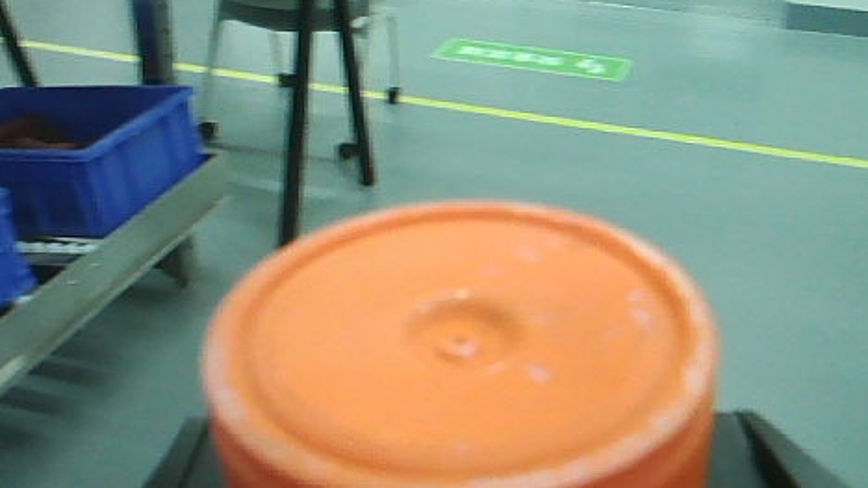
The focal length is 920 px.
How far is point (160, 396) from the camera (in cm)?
178.5
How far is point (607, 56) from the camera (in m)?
3.824
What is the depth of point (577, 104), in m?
3.294
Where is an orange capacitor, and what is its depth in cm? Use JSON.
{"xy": [462, 407], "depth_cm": 7.3}
